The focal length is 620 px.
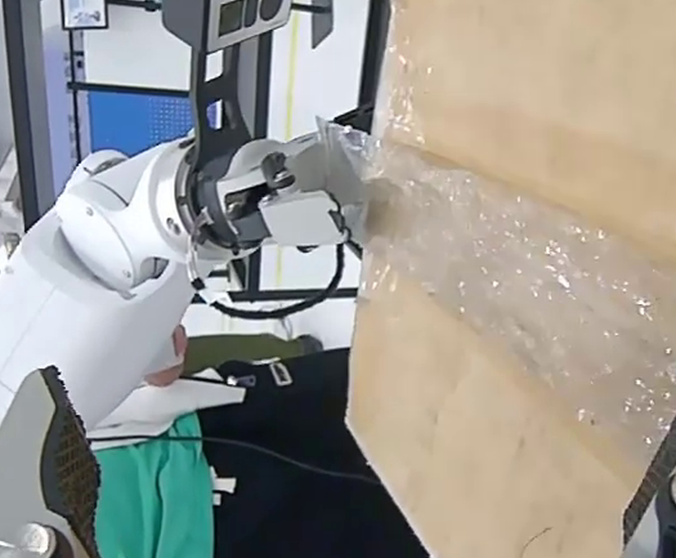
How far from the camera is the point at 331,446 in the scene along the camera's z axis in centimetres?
79.6

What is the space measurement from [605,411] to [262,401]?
699mm

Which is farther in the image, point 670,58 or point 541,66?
point 541,66

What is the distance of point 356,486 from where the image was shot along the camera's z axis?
786 millimetres

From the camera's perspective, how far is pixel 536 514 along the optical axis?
16.7 centimetres

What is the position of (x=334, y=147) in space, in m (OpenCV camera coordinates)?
(-0.006, -0.066, 0.333)

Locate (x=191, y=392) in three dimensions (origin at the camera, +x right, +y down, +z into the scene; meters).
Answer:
(-0.193, 0.148, 0.798)

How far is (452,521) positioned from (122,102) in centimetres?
382.2

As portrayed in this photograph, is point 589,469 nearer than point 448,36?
Yes

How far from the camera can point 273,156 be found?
0.32 metres

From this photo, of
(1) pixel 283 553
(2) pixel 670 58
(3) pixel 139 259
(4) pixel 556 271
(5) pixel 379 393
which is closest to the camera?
(2) pixel 670 58

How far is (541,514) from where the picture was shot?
0.540 feet

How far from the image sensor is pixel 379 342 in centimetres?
25.8

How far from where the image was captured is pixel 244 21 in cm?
32.1

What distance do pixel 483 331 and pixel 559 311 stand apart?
1.44 inches

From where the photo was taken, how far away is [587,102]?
14.3 centimetres

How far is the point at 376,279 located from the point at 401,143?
0.06 metres

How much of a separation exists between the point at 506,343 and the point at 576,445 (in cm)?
3.8

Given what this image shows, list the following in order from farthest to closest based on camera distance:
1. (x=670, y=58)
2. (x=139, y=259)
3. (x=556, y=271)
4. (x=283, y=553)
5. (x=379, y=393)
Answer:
(x=283, y=553) > (x=139, y=259) > (x=379, y=393) > (x=556, y=271) > (x=670, y=58)

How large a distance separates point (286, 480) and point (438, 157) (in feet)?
2.09

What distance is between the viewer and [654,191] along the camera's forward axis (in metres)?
0.13

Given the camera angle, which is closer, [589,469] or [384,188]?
[589,469]

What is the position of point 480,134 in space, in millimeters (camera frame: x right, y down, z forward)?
(40, -43, 188)
